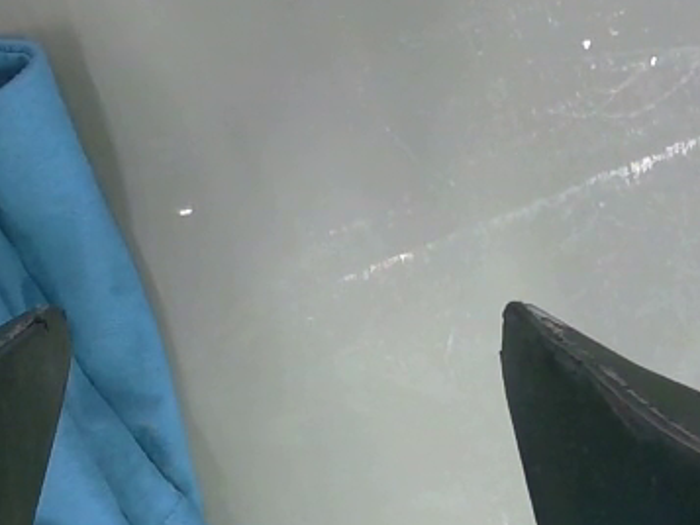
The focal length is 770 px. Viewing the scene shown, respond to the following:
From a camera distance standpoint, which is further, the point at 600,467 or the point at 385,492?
the point at 385,492

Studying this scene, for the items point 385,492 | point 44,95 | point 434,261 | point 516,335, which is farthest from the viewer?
point 385,492

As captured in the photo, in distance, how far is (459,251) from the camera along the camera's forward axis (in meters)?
0.25

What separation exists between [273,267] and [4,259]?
0.08 metres

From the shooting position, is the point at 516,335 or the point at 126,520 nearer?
the point at 516,335

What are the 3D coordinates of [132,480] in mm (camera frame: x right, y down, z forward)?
(-67, 67, 234)

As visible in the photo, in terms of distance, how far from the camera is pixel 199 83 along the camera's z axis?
221 mm

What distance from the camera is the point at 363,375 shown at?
25.9 cm

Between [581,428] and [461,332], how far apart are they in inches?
5.67

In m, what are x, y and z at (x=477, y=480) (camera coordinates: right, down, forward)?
(0.044, 0.076, 0.277)

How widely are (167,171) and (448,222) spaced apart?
0.09 meters

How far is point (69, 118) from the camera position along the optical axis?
0.21 meters

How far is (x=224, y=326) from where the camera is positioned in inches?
9.77

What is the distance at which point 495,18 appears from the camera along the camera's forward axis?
225 millimetres

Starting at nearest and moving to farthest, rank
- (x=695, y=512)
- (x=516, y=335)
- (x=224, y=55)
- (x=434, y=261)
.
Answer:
(x=695, y=512) < (x=516, y=335) < (x=224, y=55) < (x=434, y=261)

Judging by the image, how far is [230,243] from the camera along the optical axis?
0.24 metres

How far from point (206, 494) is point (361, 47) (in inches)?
6.31

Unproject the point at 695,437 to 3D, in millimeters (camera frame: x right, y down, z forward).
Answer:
(37, 19, 88)

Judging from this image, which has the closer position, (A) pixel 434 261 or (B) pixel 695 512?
(B) pixel 695 512

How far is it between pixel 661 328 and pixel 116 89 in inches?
7.54

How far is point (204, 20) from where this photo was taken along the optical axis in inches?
8.49

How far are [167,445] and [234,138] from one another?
0.332 feet

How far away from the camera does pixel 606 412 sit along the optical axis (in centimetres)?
10.4
